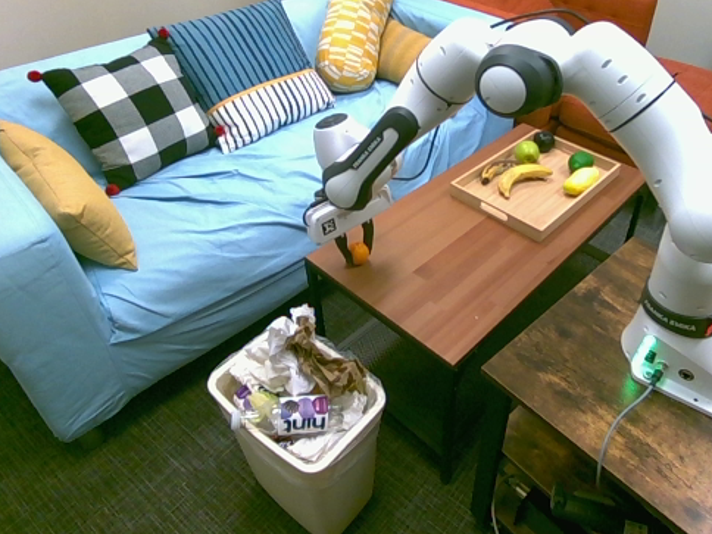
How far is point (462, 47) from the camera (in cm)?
87.3
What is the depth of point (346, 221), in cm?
123.5
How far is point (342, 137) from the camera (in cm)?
111.7
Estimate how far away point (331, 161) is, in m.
1.14
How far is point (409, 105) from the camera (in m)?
0.95
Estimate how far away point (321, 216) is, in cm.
118.7
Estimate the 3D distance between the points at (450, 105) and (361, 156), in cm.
18.0
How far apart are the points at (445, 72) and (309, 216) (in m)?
0.46
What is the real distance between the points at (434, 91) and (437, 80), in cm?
2.4
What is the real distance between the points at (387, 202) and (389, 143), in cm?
33.6
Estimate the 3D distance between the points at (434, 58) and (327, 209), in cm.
43.3
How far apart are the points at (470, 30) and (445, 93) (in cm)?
10.6
